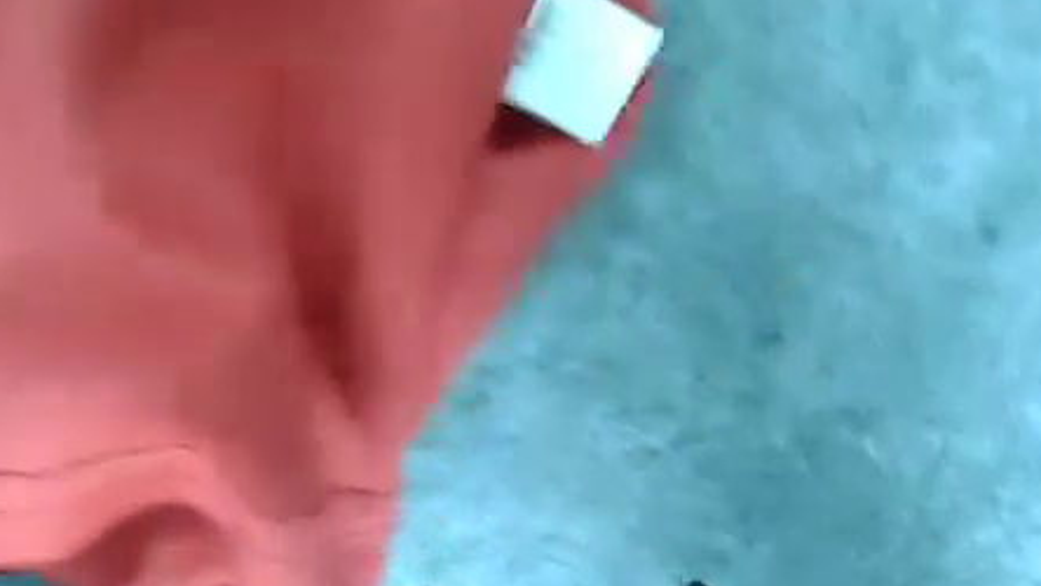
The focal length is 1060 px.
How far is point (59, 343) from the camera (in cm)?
13.6
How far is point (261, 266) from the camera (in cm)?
13.8
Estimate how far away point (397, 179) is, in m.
0.13
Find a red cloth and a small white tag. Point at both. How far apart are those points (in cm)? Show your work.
Red cloth: at (155, 200), depth: about 13.1 cm
Small white tag: at (584, 59), depth: about 12.6 cm
Gap across the image: about 5.4 cm
Depth gap = 13.1 - 12.6 = 0.5 cm
Total distance = sqrt(gap across the image^2 + depth gap^2) = sqrt(5.4^2 + 0.5^2) = 5.4 cm
